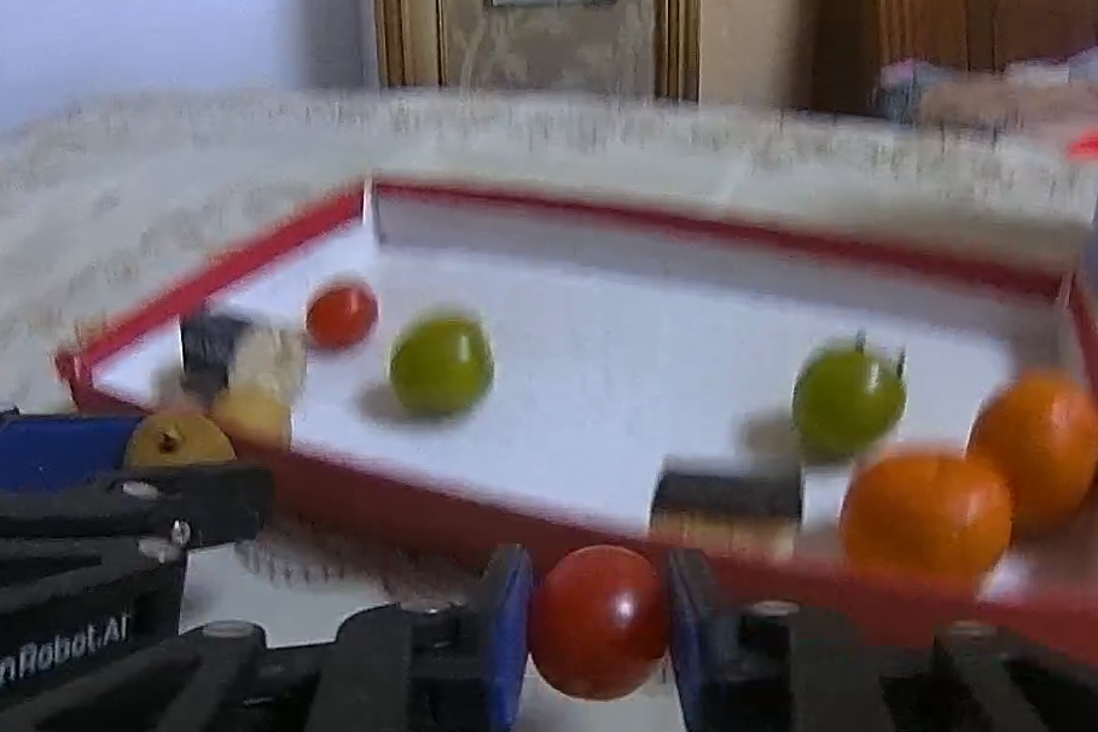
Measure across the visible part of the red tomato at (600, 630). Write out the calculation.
Real size ≈ 2.4 cm
Opposite edges: (600, 545), (600, 701)
Apparent size = 701 − 545 = 156 px
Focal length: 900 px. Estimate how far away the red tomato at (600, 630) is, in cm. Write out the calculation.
Depth = focal length × real size ÷ apparent size = 900 × 2.4 ÷ 156 = 13.8 cm
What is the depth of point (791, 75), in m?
1.253
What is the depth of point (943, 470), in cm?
20.9
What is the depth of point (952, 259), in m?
0.331
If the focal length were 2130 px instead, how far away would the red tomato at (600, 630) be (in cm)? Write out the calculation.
Depth = focal length × real size ÷ apparent size = 2130 × 2.4 ÷ 156 = 32.8 cm
